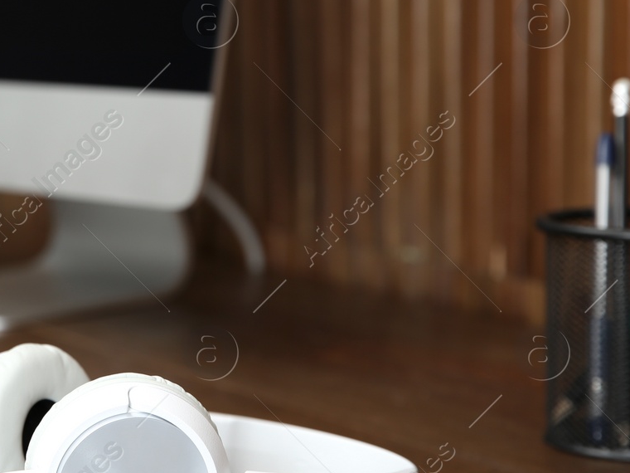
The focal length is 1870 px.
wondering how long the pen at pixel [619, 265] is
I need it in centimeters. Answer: 16.9
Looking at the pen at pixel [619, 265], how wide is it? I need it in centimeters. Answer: 0.9
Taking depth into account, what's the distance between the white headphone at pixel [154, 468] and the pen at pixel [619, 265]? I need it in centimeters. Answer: 28.1
